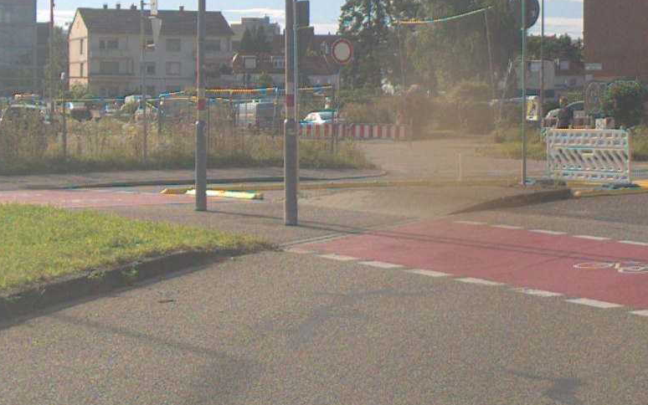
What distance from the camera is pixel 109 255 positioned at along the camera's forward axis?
12.2 m

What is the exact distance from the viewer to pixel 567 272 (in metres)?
12.9

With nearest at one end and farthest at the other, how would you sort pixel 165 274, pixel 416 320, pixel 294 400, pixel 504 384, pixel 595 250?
pixel 294 400 → pixel 504 384 → pixel 416 320 → pixel 165 274 → pixel 595 250

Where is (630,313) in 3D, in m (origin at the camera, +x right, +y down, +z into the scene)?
(2.33, 0.80, 10.39)

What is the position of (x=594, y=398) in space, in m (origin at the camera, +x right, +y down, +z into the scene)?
(1.47, 1.01, 7.42)

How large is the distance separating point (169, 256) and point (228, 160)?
18789 mm

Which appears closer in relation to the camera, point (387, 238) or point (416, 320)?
point (416, 320)

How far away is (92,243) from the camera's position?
43.0 ft

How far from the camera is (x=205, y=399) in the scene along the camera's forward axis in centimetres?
732

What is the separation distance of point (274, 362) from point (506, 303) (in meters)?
3.22

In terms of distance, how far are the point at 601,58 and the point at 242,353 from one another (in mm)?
58596

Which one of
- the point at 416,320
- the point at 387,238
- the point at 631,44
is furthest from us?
the point at 631,44

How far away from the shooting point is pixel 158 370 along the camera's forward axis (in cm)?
792

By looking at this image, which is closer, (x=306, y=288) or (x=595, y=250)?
(x=306, y=288)

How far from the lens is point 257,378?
7.81 metres

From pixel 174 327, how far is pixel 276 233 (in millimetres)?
7011

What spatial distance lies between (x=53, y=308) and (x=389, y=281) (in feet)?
10.1

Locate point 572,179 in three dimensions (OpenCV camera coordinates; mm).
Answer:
(4927, -446, 27000)

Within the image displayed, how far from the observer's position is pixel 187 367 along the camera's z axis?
7.99 m

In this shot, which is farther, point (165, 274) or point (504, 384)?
point (165, 274)

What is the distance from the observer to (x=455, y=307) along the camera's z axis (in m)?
10.6

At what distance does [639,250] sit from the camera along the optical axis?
48.9ft

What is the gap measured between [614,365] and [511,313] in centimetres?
197
